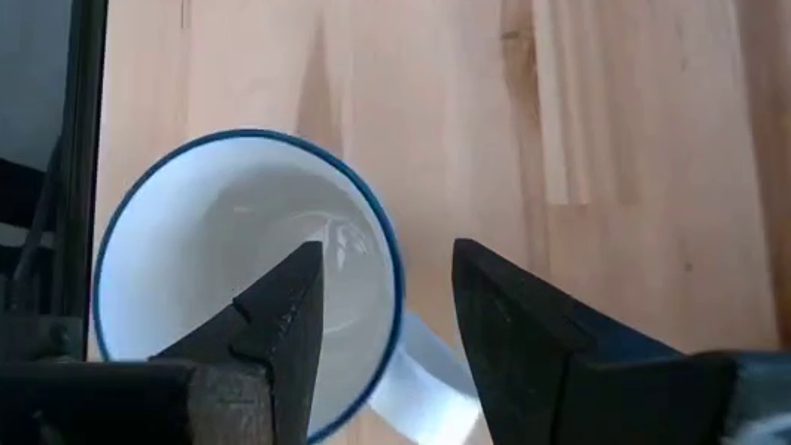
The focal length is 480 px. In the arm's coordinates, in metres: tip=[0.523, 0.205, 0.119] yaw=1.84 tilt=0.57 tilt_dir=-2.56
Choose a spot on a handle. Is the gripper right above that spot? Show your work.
Handle: pixel (432, 357)
Where the gripper would land: (396, 259)
Error right in the image ≈ 0.008 m
Error up in the image ≈ -0.026 m
Image right, in the arm's axes = (cos(yaw), sin(yaw)) = (cos(1.84), sin(1.84)) = (-0.266, 0.964)
Image up, in the arm's axes = (-sin(yaw), cos(yaw)) = (-0.964, -0.266)
Move = error right × image right + error up × image up = 0.008 × (-0.266, 0.964) + (-0.026) × (-0.964, -0.266) = (0.023, 0.015) m
Target = tip + move = (0.523, 0.205) + (0.023, 0.015) = (0.546, 0.220) m
Distance to move = √(0.023² + 0.015²) = 0.027 m
Lined up (within 0.02 m)? 0.027 ≥ 0.02, so no
